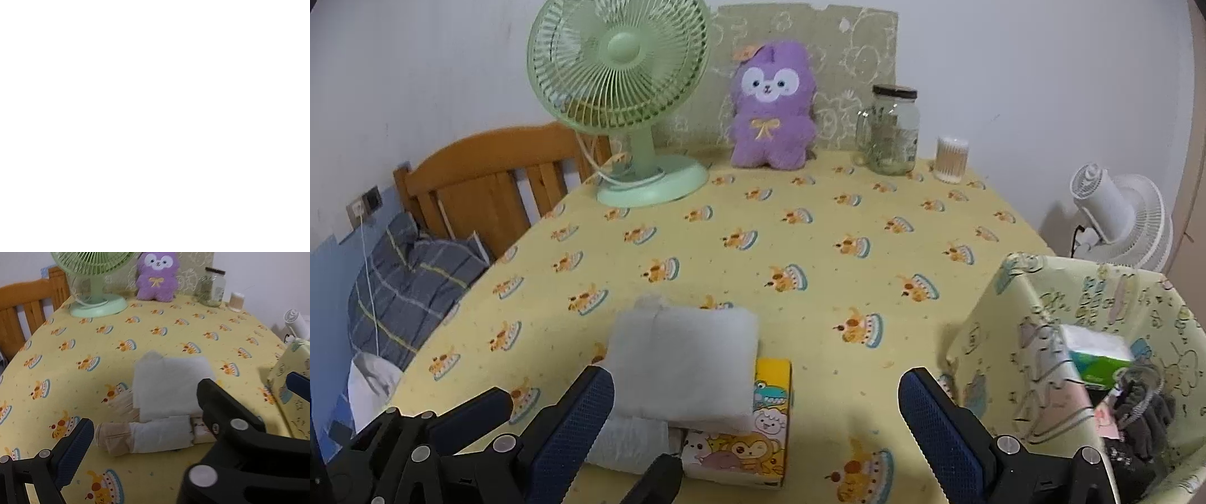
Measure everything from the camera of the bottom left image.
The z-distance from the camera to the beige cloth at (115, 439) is 13.6 centimetres.
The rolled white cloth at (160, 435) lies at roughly 13.9 centimetres from the camera.
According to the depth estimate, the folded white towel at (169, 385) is 15.7 centimetres from the camera.
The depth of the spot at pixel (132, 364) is 24.6 centimetres.
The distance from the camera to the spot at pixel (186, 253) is 46.1 centimetres.
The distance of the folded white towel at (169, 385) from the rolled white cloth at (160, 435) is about 4.8 centimetres.
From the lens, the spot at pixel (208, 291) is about 47.6 centimetres away.
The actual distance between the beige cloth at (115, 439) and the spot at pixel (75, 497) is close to 7.3 centimetres.
